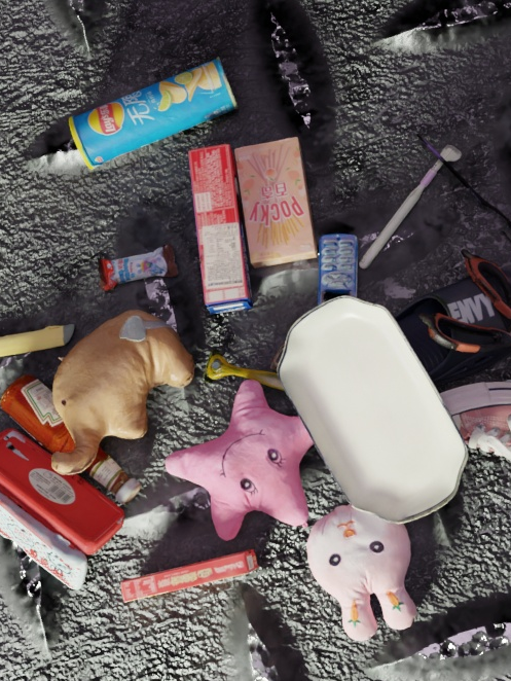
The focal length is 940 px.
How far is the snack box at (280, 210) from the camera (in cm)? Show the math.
Opposite edges: (266, 142), (285, 264)
Physical size ~ 15.7 cm
Size in pixels = sqrt((285 - 266)**2 + (264 - 142)**2) = 123 px
Distance = focal length * physical size / size in pixels = 940 * 15.7 / 123 = 120.0 cm
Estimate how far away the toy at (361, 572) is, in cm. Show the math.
Opposite edges: (358, 508), (358, 641)
Physical size ~ 15.5 cm
Size in pixels = 641 - 508 = 133 px
Distance = focal length * physical size / size in pixels = 940 * 15.5 / 133 = 109.5 cm
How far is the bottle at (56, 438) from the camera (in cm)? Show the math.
Opposite edges: (11, 384), (132, 499)
Physical size ~ 20.8 cm
Size in pixels = sqrt((132 - 11)**2 + (499 - 384)**2) = 167 px
Distance = focal length * physical size / size in pixels = 940 * 20.8 / 167 = 117.1 cm
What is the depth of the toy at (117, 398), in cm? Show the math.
Opposite edges: (51, 464), (179, 336)
Physical size ~ 22.1 cm
Size in pixels = sqrt((179 - 51)**2 + (464 - 336)**2) = 181 px
Distance = focal length * physical size / size in pixels = 940 * 22.1 / 181 = 114.8 cm
